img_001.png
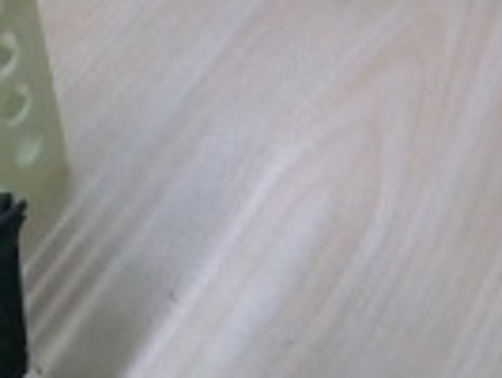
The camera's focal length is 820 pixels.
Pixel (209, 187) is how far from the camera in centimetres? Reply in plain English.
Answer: Maybe 20.6 centimeters.
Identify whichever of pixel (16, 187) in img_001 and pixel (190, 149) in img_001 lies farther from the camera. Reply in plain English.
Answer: Pixel (190, 149) in img_001 is more distant.
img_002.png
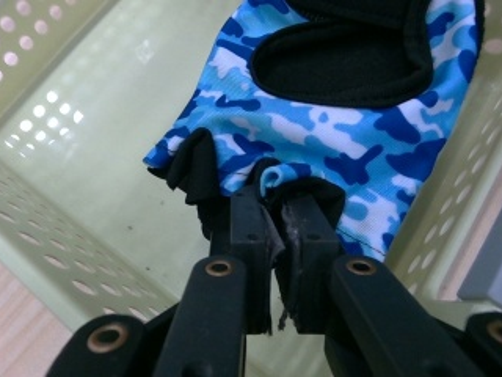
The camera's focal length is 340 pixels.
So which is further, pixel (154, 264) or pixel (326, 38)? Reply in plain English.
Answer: I think pixel (154, 264).
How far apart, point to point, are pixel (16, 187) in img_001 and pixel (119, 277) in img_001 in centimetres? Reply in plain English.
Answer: Around 3.1 centimeters, point to point.
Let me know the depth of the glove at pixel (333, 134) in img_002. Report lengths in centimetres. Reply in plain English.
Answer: Depth: 8.1 centimeters.
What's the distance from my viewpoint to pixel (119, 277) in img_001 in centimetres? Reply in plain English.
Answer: Looks like 19.0 centimeters.
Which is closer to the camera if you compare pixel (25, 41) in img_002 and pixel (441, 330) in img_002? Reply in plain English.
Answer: Pixel (441, 330) in img_002, it seems.
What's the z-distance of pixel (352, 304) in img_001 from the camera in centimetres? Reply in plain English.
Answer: 18.9 centimeters or so.
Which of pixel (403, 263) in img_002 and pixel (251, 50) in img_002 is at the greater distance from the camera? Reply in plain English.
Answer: Pixel (403, 263) in img_002 is the more distant one.
